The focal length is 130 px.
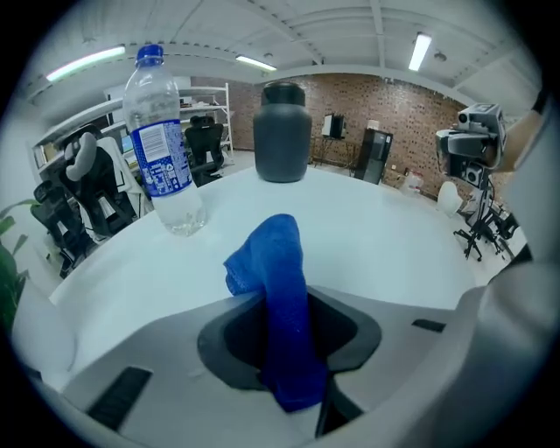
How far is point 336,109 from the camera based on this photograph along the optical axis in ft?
8.697

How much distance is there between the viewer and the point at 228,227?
18.4 centimetres

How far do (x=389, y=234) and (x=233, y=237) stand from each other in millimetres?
242

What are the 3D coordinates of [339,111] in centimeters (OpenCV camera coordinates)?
(144.1, -281.0, 263.9)

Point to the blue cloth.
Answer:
(278,288)

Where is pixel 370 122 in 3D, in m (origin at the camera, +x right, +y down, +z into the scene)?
(2.054, -2.305, 2.312)

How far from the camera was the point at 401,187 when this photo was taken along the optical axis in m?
2.395

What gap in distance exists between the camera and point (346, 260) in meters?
0.145

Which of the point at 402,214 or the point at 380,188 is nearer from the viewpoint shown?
the point at 402,214

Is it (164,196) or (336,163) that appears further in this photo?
(336,163)

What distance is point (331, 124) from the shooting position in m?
2.182

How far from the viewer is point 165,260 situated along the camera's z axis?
0.129 meters

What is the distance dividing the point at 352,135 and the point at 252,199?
3.796m

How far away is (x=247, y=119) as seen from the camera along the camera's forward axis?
12.431ft

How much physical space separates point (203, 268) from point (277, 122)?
0.275 m

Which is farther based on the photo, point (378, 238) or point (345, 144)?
point (345, 144)

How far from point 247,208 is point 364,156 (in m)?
2.864

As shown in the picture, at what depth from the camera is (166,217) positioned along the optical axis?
137 mm
